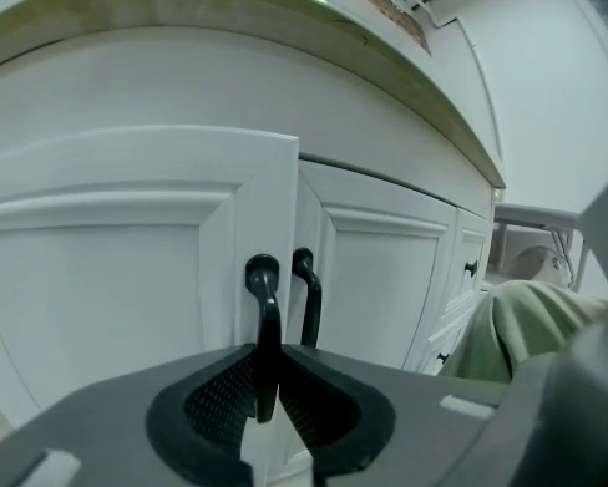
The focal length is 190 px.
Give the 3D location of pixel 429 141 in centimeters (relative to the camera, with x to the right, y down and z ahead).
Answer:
(16.1, -12.8, 20.8)

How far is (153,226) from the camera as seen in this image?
9.6 centimetres

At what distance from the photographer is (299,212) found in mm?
134

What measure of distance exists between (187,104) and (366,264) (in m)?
0.190

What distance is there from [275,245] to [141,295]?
10.1 centimetres

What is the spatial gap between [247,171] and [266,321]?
91mm

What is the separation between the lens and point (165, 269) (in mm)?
101

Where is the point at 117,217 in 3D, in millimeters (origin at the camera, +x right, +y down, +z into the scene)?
(-117, -19, 85)

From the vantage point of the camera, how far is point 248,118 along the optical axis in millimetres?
107

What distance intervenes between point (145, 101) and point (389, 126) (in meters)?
0.203

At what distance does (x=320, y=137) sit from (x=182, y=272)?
138mm

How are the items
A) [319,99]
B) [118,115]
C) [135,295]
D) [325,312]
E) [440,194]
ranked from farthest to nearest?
[440,194]
[325,312]
[319,99]
[135,295]
[118,115]

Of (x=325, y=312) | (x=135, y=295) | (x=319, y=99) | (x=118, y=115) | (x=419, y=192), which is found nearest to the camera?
(x=118, y=115)

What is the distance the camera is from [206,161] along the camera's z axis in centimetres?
10.1

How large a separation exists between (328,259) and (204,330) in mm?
109

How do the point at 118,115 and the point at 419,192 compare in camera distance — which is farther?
the point at 419,192

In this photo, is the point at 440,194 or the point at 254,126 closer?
the point at 254,126

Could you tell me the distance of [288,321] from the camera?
139mm

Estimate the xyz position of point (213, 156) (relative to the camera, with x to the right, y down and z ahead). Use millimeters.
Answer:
(-54, -55, 102)

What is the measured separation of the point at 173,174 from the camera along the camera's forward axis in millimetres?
94

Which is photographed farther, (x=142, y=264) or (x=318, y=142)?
(x=318, y=142)

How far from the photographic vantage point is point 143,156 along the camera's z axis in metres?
0.085

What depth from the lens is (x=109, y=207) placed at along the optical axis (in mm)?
81
